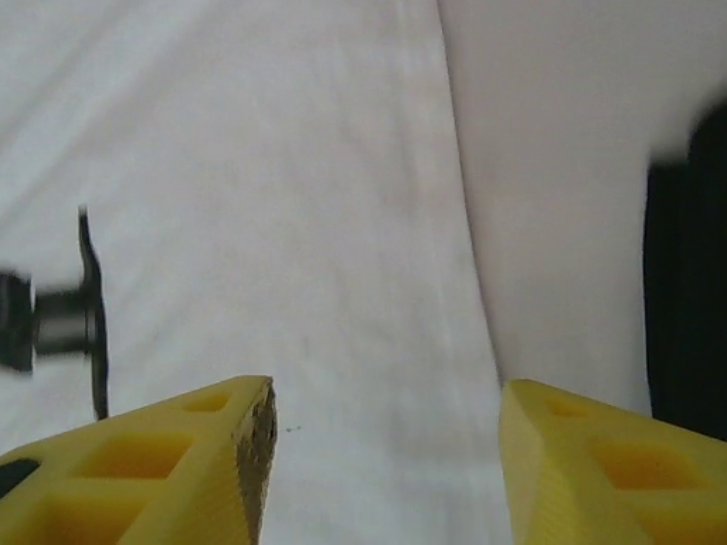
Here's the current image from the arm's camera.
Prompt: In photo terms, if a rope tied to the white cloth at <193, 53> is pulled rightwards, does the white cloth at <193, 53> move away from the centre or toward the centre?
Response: toward the centre

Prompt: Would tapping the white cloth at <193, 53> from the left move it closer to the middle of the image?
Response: yes

